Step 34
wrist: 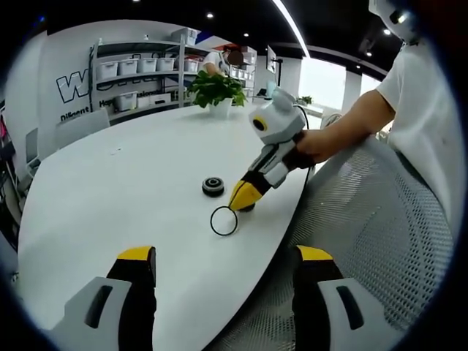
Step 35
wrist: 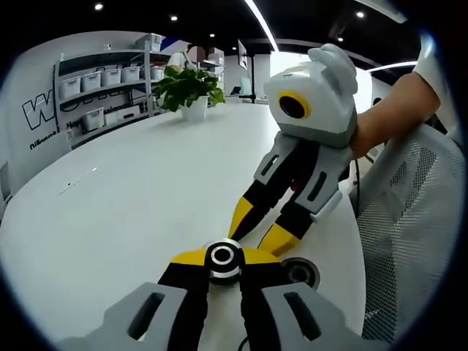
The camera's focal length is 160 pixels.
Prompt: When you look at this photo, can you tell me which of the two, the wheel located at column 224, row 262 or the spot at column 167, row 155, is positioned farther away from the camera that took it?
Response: the spot at column 167, row 155

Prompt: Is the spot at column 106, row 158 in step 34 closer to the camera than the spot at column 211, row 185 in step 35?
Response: no

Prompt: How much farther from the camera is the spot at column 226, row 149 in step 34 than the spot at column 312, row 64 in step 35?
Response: 40.4 centimetres

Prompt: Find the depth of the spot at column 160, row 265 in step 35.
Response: about 12.3 centimetres

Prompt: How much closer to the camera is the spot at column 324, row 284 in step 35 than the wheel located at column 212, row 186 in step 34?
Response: 18.9 centimetres

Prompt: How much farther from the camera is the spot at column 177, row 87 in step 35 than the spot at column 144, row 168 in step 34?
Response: 24.0 centimetres

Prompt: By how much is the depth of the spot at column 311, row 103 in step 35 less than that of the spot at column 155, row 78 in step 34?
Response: 205.7 centimetres

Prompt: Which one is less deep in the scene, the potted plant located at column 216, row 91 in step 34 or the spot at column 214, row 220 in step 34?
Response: the spot at column 214, row 220 in step 34

